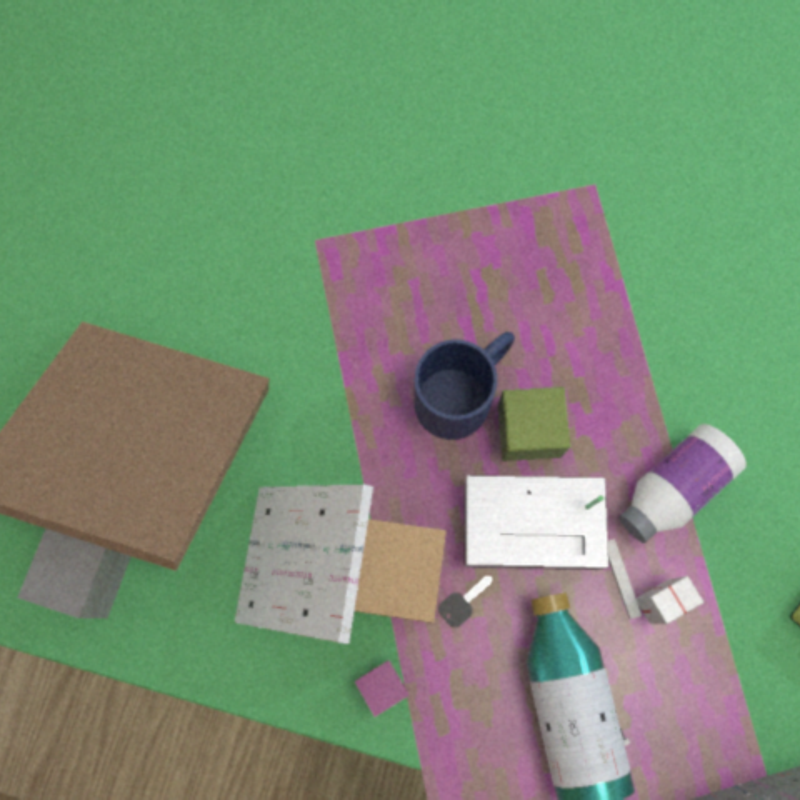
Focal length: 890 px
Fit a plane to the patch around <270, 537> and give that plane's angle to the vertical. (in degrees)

around 43°

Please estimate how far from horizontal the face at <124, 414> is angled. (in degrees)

around 26°

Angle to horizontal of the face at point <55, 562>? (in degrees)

around 0°

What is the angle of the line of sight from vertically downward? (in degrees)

around 14°

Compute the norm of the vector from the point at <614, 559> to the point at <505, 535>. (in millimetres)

around 96mm

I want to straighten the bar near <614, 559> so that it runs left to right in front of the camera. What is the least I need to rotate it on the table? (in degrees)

around 73°

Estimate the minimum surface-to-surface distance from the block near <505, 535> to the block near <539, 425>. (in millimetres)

around 20mm

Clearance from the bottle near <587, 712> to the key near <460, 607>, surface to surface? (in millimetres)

around 40mm

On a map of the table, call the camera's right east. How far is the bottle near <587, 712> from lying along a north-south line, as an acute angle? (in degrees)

around 9°

